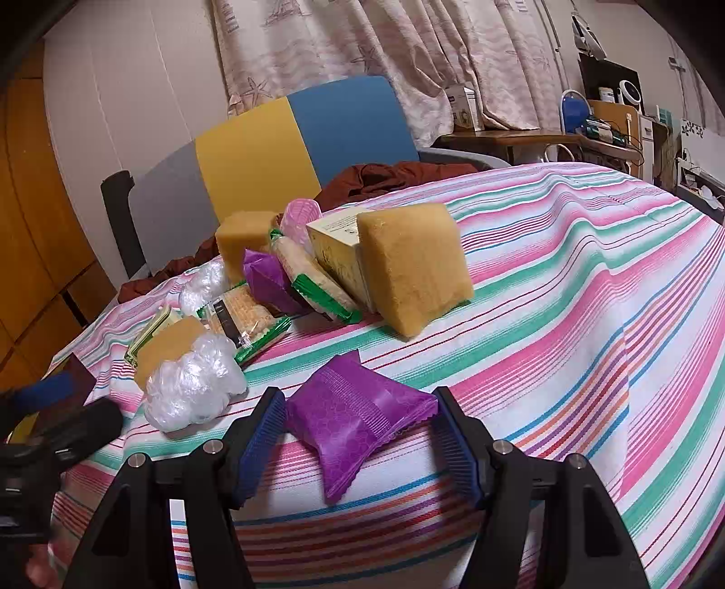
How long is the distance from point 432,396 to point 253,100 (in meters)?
1.244

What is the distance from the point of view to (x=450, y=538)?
7.0cm

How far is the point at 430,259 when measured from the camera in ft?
0.488

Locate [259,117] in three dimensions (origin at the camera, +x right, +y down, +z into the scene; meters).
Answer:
(-0.334, -0.693, 0.743)

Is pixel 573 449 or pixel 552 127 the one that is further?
pixel 552 127

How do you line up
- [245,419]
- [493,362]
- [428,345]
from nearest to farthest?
[245,419] < [493,362] < [428,345]

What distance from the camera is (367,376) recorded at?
112 mm

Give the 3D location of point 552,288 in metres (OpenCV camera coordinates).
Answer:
(0.134, -0.019, 0.154)

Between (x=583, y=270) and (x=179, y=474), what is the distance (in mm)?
234

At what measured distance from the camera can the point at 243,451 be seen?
2.86 inches

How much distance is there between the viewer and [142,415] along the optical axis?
6.42 inches

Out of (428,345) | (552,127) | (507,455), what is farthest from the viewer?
(552,127)

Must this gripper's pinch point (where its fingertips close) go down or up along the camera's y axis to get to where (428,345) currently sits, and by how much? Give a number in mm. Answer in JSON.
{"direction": "up", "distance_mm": 20}

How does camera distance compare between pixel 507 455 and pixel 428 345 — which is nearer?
pixel 507 455

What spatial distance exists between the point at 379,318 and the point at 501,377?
9.0cm

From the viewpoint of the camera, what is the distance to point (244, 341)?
0.580 feet

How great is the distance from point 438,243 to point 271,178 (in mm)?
858

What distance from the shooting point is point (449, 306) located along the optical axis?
16.6 centimetres

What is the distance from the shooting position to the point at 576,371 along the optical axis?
3.92 inches

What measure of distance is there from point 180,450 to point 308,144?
3.069 ft

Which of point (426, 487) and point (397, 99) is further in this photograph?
point (397, 99)

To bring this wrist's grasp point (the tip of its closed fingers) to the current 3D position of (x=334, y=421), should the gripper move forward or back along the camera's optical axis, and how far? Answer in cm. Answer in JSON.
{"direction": "back", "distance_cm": 3.0}

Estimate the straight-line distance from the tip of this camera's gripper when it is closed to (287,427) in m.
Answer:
0.039

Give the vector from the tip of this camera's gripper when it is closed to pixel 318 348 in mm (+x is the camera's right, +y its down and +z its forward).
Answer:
(-25, -16, 47)

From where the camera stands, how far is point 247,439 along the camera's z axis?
7.9 centimetres

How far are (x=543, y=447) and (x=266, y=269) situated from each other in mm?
204

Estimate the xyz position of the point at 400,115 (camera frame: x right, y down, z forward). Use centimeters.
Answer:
(16.1, -72.5, 80.6)
